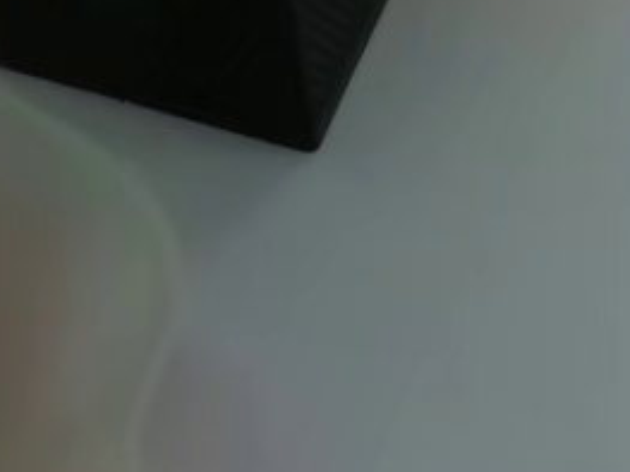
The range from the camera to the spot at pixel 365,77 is 10.9 in.
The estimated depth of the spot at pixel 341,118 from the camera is 10.8 in.
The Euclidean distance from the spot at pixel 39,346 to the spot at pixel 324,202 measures 2.5 in.
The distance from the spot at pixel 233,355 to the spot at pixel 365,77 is 2.4 in.
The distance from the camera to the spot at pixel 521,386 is 9.5 in.
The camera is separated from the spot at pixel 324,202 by 10.4 in.
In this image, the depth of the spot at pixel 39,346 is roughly 8.8 in.
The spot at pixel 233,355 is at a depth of 9.9 in.
